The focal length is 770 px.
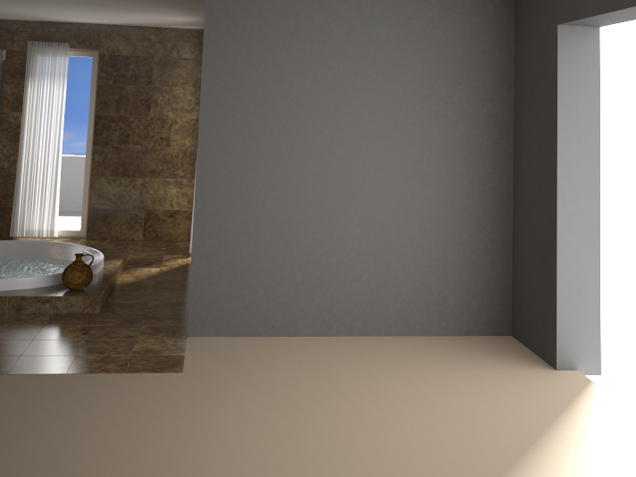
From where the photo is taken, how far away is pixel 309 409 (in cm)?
450

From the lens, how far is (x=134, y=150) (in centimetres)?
915

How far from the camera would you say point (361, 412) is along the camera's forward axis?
4487 millimetres

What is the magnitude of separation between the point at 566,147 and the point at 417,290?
5.00ft

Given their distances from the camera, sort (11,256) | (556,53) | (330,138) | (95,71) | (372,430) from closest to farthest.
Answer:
(372,430), (556,53), (330,138), (11,256), (95,71)

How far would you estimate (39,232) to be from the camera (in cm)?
912

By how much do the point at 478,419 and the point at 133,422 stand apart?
1.77 m

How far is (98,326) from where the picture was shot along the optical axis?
5.86 meters

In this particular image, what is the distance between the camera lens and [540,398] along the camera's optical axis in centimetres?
478

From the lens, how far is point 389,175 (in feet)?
18.7

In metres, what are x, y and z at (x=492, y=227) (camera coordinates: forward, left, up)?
(5.86, -1.29, 0.09)

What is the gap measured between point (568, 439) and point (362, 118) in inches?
96.2

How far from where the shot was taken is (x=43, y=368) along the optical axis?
4.96 metres

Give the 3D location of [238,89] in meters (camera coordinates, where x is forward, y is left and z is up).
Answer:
(5.45, 0.57, 1.03)

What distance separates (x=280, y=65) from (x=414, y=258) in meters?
1.70

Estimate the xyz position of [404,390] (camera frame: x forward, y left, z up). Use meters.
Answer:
(4.83, -0.50, -0.83)

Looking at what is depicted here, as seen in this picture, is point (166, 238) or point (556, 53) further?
point (166, 238)

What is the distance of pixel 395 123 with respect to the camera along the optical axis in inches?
222

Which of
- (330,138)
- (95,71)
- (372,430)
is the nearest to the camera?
(372,430)

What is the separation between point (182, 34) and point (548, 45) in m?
5.16

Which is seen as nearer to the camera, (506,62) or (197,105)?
(506,62)

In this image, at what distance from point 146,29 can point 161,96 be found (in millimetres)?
808

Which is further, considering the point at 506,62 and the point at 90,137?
the point at 90,137
